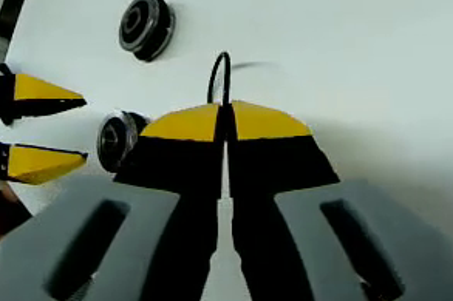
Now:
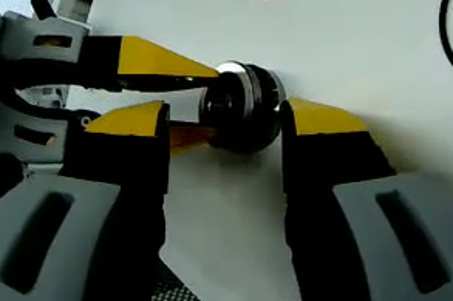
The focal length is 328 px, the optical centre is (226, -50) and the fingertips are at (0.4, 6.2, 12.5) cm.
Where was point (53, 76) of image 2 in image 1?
out of view
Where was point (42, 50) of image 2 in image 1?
out of view
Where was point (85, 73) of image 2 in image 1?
out of view
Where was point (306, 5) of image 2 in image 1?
[171, 71]
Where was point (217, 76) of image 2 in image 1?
[107, 119]
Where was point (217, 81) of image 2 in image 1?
[107, 122]
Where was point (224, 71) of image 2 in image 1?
[112, 116]
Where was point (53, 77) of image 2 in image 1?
out of view
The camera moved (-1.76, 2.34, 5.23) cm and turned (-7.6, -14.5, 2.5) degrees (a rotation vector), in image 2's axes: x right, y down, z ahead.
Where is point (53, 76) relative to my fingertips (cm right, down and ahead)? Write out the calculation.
Same point in image 1: out of view, so can't triangulate
Estimated depth ≈ 14.5 cm
Right of the camera ≈ -9.0 cm
Down from the camera ≈ 6.6 cm
Offset = (right, down, depth) - fingertips = (-9.0, 6.6, 14.5) - (0.4, 6.2, 12.5) = (-9.4, 0.4, 2.0) cm
Is that point where the fingertips would close? no
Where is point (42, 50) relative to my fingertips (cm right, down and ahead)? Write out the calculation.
Same point in image 1: out of view, so can't triangulate
Estimated depth ≈ 14.5 cm
Right of the camera ≈ -9.5 cm
Down from the camera ≈ 5.2 cm
Offset = (right, down, depth) - fingertips = (-9.5, 5.2, 14.5) - (0.4, 6.2, 12.5) = (-9.9, -1.0, 2.0) cm
Is that point where the fingertips would close? no
